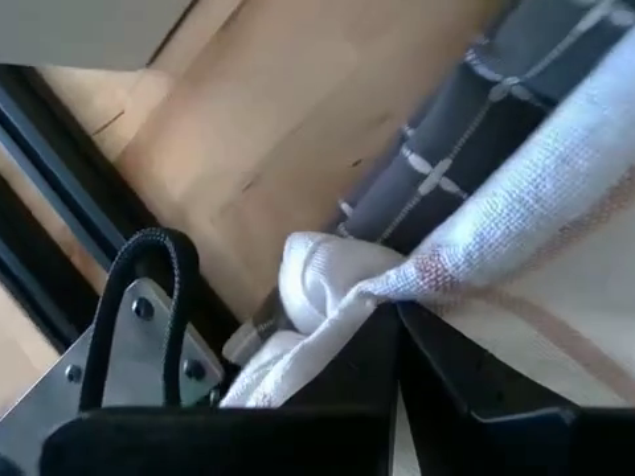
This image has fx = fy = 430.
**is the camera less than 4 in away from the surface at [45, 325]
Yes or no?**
no

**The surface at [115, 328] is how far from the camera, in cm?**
17.3 cm

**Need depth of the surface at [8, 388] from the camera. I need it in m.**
0.255 m

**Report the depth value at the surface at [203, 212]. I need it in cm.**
18.0 cm

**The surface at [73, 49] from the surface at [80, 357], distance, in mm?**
122 mm

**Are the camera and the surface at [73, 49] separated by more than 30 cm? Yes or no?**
no

